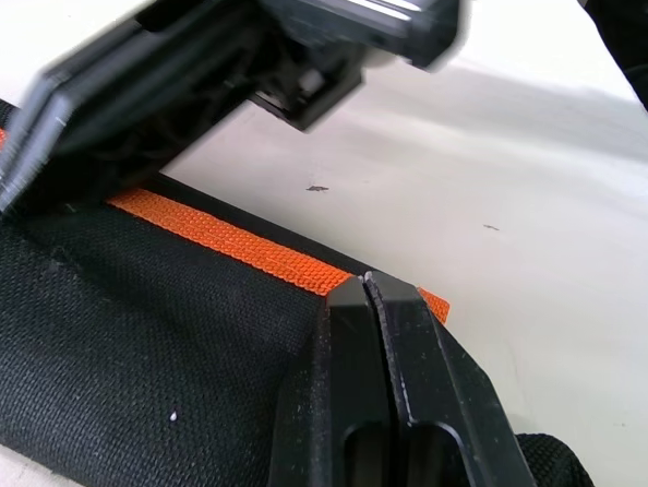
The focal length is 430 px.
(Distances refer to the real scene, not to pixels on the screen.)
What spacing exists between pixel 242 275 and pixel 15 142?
0.190 ft

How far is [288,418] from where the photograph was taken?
59 millimetres

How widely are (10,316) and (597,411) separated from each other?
140 millimetres

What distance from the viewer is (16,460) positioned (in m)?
0.079

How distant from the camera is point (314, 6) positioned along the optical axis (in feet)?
0.304

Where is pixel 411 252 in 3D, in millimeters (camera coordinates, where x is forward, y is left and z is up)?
(136, -28, -3)

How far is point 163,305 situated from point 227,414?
0.094 ft

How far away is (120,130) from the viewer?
95mm

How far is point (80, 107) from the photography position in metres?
0.087

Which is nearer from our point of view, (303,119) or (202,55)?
(202,55)

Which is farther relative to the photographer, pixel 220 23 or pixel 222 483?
pixel 220 23

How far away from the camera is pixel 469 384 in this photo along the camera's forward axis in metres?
0.062

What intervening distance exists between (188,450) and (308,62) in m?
0.095

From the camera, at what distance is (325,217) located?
0.139 meters

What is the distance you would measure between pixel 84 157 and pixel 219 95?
0.114ft

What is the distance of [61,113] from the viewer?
0.285 ft

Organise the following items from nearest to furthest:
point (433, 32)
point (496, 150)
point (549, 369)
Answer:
point (433, 32)
point (549, 369)
point (496, 150)

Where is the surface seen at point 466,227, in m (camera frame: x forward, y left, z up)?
(0.149, -0.050, 0.006)

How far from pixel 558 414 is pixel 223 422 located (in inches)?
3.30

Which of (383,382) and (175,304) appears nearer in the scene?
(383,382)

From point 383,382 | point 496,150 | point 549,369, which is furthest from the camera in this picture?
point 496,150

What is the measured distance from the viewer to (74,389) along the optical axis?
79 millimetres

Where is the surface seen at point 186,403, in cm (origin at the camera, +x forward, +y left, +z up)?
(8.0, 2.6, -3.0)
